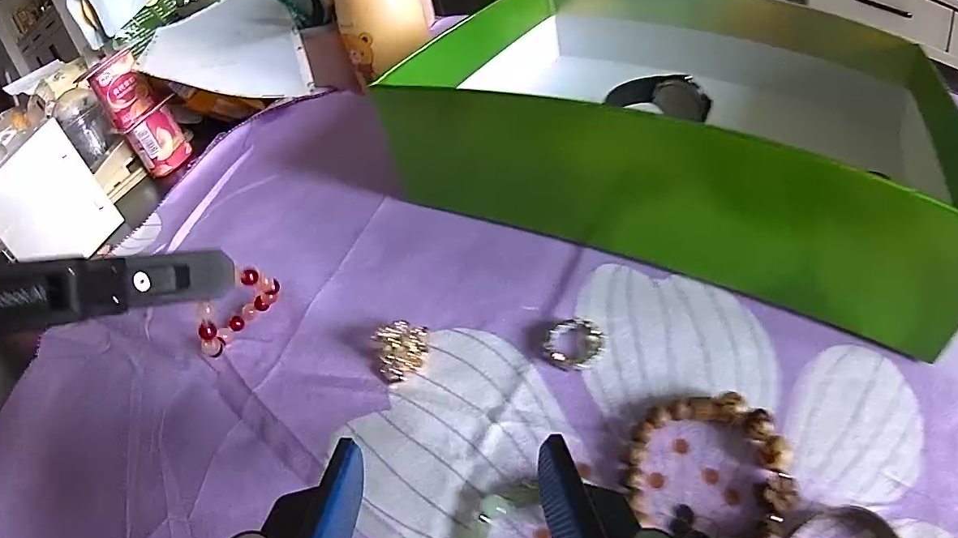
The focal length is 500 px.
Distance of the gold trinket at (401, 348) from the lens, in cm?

The gold trinket at (401, 348) sits about 19.3 centimetres away.

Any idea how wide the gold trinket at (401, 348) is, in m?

0.023 metres

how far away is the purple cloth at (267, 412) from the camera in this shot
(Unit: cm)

It's roughly 19.7 centimetres from the lens.

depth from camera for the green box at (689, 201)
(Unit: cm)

The depth is 16.5 centimetres.

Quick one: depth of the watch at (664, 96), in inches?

10.0 inches or so.

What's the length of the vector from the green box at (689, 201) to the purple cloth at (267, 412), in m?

Just about 0.186 metres.

